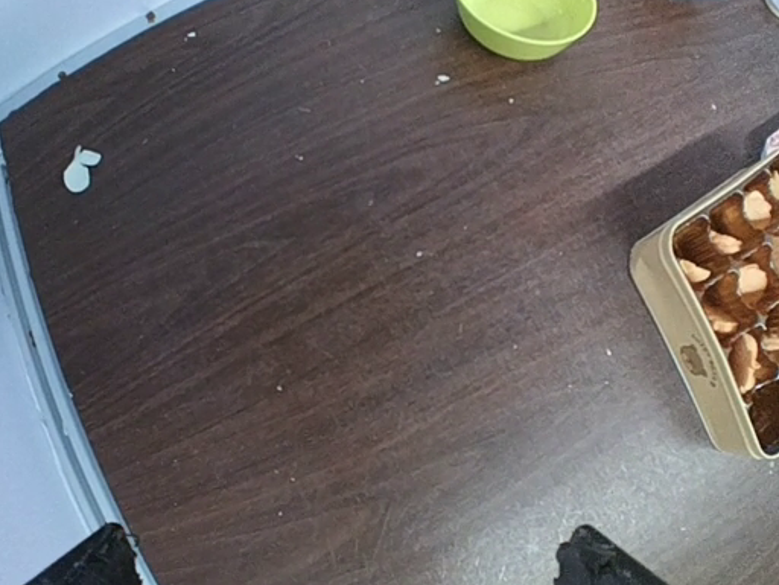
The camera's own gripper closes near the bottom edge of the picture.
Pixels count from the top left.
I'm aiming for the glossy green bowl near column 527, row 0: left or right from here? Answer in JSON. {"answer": "right"}
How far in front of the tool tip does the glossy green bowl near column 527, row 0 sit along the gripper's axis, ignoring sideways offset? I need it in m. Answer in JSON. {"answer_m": 0.37}
